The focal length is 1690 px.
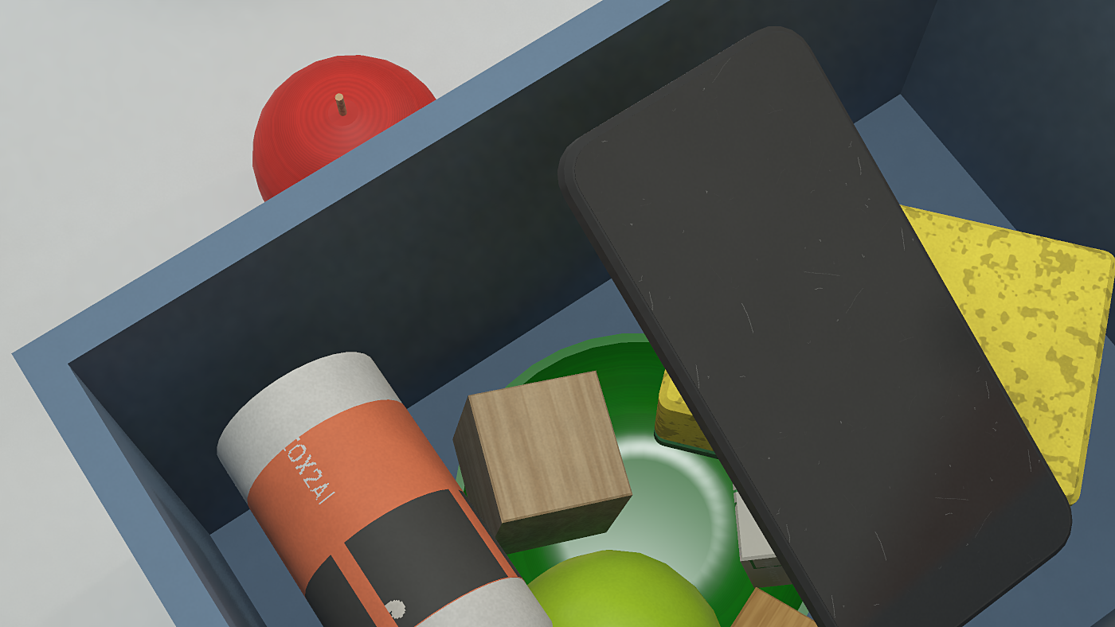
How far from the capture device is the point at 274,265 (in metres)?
0.406

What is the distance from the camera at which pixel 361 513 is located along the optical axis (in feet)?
1.246

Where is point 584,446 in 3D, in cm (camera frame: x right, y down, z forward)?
(0.8, 3.8, 48.6)

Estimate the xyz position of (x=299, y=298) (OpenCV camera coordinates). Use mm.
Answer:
(-66, -4, 431)

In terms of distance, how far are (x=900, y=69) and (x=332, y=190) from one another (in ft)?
0.817

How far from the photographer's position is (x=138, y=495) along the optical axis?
372mm

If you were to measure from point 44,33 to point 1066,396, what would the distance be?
0.382 meters

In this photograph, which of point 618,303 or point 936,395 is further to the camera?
point 618,303

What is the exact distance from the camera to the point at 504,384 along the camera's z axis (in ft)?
1.829

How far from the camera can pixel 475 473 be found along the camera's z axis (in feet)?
1.631

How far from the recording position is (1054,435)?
1.397ft

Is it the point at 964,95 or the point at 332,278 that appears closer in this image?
the point at 332,278

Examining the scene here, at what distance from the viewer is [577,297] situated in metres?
0.566

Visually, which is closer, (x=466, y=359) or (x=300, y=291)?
(x=300, y=291)

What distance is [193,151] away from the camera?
591 millimetres

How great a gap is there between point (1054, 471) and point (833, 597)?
0.072m

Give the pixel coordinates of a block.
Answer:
(541, 461)

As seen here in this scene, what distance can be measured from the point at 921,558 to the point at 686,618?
0.058m
